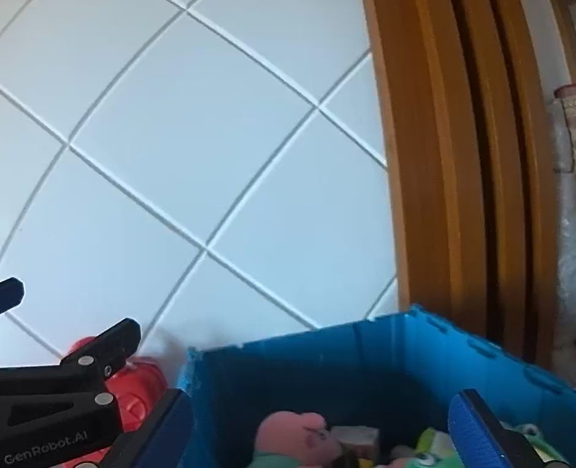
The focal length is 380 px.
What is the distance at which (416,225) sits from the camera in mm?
825

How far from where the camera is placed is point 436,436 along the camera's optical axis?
402 millimetres

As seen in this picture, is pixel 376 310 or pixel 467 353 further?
pixel 376 310

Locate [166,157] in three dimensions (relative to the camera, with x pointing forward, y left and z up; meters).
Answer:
(0.820, 0.276, 0.179)

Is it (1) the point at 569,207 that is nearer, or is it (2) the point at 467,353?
(2) the point at 467,353

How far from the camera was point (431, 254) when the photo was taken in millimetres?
835

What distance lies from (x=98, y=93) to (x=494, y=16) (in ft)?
3.41

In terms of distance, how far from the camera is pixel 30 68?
2.398 feet

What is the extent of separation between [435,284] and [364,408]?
14.29 inches

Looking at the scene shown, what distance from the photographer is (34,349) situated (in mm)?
766

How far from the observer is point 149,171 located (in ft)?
2.67

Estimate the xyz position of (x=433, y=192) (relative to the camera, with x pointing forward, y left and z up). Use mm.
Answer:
(827, -332, 102)

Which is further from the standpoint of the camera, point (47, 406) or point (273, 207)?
point (273, 207)

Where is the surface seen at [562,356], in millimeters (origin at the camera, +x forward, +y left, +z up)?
(900, -849, -354)

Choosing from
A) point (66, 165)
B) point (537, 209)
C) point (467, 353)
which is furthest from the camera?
point (537, 209)

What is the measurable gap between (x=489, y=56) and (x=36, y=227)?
1.19 metres

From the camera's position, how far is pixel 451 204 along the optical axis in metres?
0.82

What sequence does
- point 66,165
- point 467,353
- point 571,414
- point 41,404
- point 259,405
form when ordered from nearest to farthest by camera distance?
1. point 41,404
2. point 571,414
3. point 467,353
4. point 259,405
5. point 66,165

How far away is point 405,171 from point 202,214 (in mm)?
464

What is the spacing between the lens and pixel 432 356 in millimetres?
551

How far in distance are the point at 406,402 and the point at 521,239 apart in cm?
53.7

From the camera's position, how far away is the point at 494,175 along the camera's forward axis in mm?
829

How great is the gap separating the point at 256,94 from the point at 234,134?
0.365 ft
